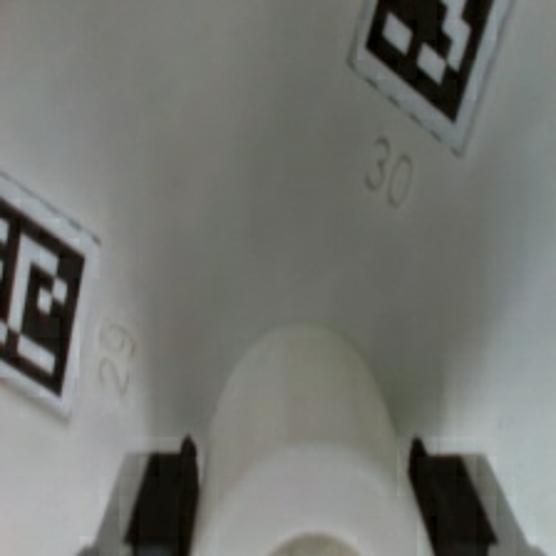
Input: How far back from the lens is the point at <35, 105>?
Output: About 3.6 in.
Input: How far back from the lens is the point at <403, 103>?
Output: About 3.7 in.
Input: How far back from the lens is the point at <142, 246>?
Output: About 3.9 in.
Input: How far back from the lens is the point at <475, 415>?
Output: About 4.3 in.
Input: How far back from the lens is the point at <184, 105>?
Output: About 3.7 in.
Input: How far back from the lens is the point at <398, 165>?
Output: About 3.8 in.
